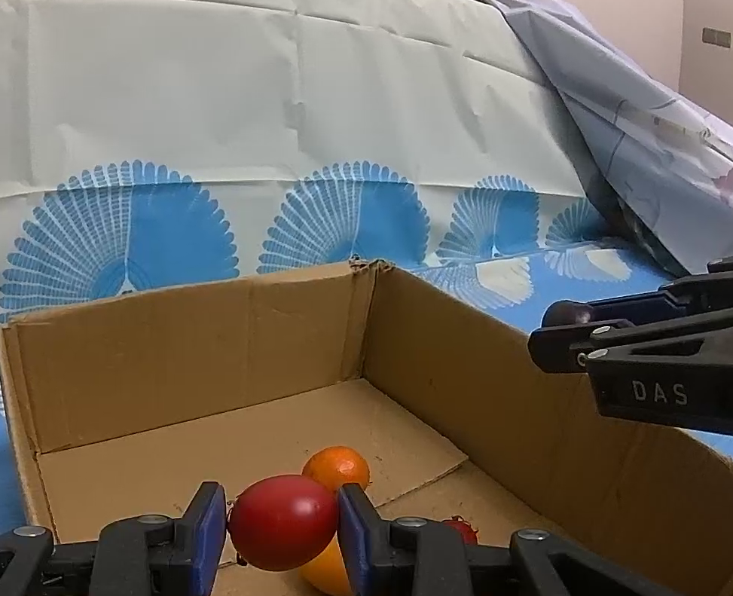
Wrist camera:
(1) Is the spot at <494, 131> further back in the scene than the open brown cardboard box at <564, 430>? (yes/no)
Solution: yes
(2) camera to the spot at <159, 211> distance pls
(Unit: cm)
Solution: 57.2 centimeters
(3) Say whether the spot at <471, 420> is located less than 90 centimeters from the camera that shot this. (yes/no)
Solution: yes
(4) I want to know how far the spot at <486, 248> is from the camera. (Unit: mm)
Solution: 914 millimeters
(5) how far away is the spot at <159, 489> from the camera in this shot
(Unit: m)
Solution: 0.314 meters
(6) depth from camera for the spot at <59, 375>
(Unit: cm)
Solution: 31.1 centimeters
